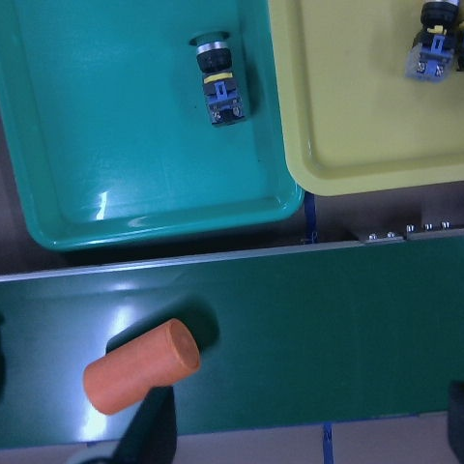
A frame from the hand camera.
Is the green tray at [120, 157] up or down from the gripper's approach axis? up
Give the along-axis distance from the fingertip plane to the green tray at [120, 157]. about 27.8 cm
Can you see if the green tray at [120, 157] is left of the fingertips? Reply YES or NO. YES
